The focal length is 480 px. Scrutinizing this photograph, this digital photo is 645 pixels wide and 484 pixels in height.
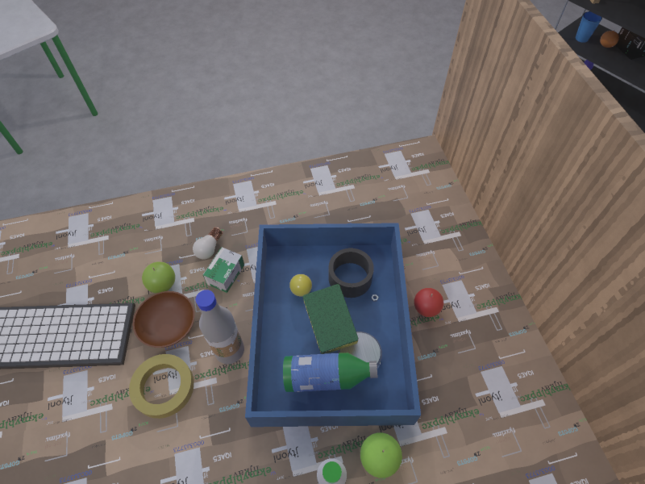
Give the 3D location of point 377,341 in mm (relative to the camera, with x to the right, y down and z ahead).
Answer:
(107, 193, 940)

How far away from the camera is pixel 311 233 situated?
1057 millimetres

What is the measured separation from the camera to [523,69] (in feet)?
2.79

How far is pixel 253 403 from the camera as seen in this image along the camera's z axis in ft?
2.83

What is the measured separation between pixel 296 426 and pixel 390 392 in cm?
18.7

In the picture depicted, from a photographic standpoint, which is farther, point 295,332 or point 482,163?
point 482,163

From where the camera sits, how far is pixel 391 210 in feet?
3.79

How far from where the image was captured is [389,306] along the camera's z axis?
1.02 metres

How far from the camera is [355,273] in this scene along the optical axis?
105.8 cm

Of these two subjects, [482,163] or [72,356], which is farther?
[482,163]

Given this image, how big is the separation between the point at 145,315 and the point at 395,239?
54.2 cm

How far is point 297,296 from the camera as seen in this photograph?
103.0 cm

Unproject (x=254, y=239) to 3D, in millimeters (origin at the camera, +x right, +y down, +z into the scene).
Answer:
(-156, -6, 1113)

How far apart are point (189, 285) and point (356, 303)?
362 mm

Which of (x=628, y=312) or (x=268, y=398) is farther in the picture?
(x=268, y=398)

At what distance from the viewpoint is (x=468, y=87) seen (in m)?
1.05

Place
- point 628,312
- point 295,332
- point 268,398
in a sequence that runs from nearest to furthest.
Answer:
point 628,312 → point 268,398 → point 295,332

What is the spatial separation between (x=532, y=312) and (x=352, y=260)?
1.266ft

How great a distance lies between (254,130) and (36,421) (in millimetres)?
1673

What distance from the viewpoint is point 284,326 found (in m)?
0.99

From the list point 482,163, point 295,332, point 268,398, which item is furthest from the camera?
point 482,163

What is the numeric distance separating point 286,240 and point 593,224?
59.9 centimetres

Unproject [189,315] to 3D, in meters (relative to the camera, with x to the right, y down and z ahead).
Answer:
(-0.272, 0.150, 0.996)
